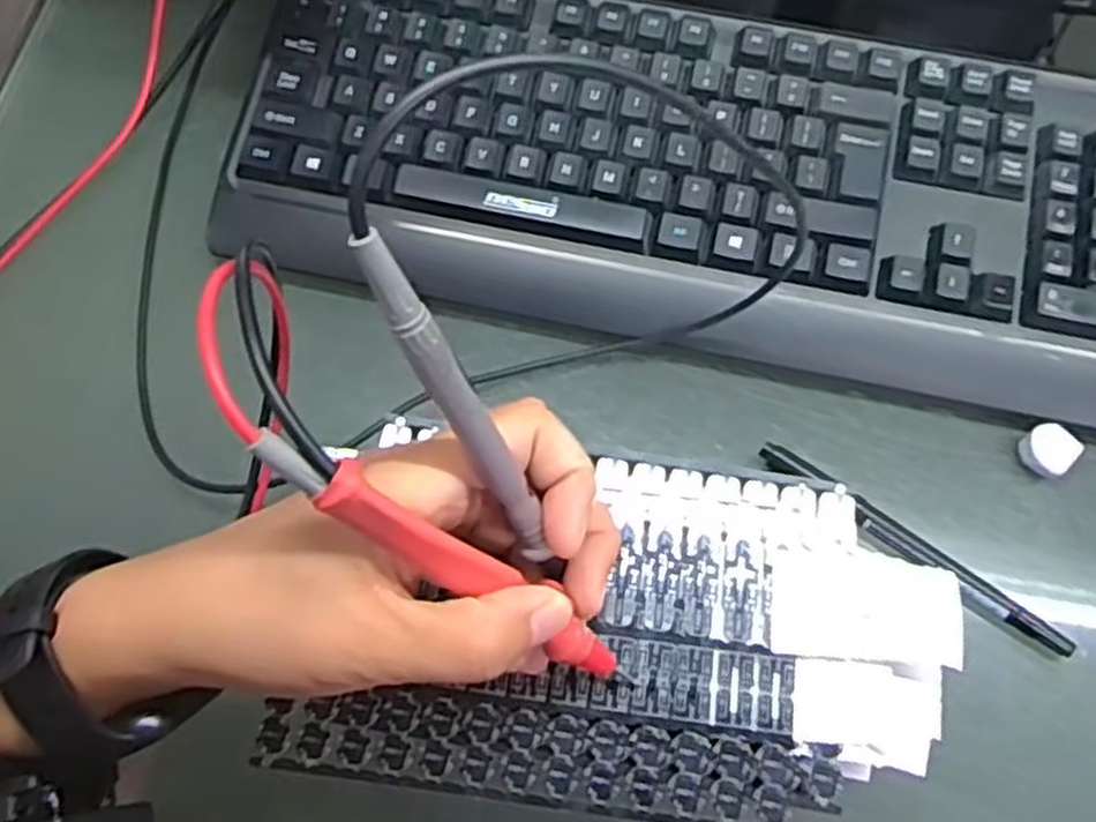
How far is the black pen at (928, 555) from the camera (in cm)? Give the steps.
Edge pixels: (760, 448), (1070, 657)
Real size across the line of sight: about 15.1 cm
Size in the image = sqrt((1070 - 760)^2 + (657 - 448)^2) = 374 px
Focal length: about 890 px
Depth = focal length * real size / size in the image = 890 * 15.1 / 374 = 35.9 cm
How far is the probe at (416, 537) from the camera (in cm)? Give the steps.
Edge pixels: (258, 437), (625, 676)
Real size across the line of sight: about 11.9 cm
Size in the image = sqrt((625 - 258)^2 + (676 - 437)^2) = 438 px
Depth = focal length * real size / size in the image = 890 * 11.9 / 438 = 24.2 cm
